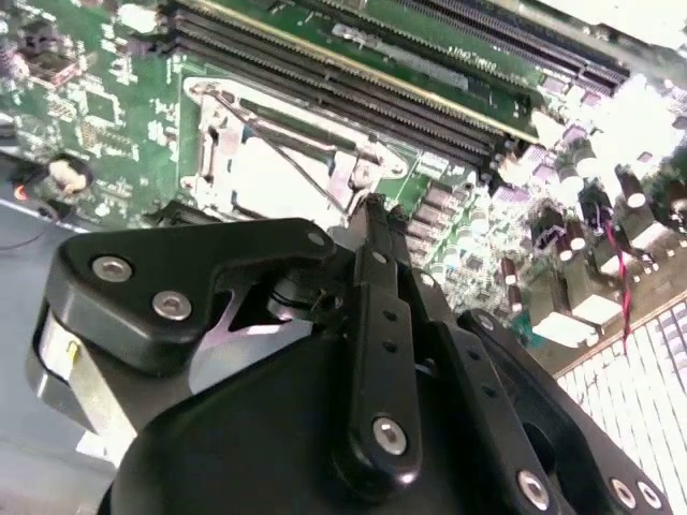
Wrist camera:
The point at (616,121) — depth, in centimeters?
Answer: 15.6 cm.
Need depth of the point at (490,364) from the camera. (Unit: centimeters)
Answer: 9.0 cm.
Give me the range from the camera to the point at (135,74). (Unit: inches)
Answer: 7.2 in.
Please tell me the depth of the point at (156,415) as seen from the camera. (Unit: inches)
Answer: 2.6 in.
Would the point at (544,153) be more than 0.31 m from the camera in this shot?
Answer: No.
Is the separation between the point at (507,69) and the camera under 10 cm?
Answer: No.
